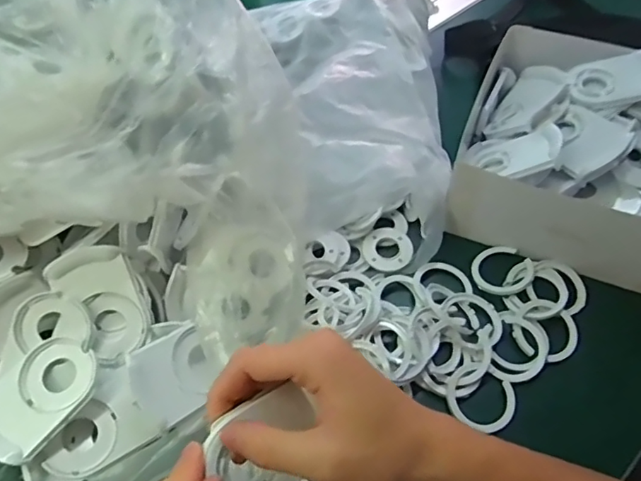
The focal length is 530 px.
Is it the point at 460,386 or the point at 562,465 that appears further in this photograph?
the point at 460,386

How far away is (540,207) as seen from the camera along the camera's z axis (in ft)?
1.362

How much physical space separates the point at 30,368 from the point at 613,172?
49.0 centimetres

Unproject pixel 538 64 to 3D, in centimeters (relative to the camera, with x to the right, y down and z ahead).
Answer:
(22.5, -18.1, 54.2)

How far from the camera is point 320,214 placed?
1.489ft

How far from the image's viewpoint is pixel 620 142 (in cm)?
43.6

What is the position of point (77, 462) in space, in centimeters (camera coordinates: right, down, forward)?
(-16.7, 15.3, 37.3)

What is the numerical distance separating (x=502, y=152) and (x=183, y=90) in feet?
0.885

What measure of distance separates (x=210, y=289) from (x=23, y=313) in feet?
0.431

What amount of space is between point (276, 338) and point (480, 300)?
0.177m

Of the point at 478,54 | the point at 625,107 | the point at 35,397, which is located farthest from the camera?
the point at 478,54

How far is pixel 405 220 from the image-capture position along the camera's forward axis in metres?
0.498

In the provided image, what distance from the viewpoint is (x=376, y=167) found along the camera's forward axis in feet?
1.367

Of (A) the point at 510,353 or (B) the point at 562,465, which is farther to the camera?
(A) the point at 510,353

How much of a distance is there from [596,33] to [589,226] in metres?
0.426

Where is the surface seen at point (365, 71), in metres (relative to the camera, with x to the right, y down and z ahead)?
(0.043, -0.158, 0.500)

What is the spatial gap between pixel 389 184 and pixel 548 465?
0.721 ft

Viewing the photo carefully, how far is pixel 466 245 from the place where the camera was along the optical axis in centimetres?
48.9

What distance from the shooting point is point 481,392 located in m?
0.403

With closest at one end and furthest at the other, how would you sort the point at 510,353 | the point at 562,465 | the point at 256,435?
1. the point at 256,435
2. the point at 562,465
3. the point at 510,353

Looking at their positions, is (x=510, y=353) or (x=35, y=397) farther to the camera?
(x=510, y=353)

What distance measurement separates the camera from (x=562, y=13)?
2.395ft

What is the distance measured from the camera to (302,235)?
0.465m
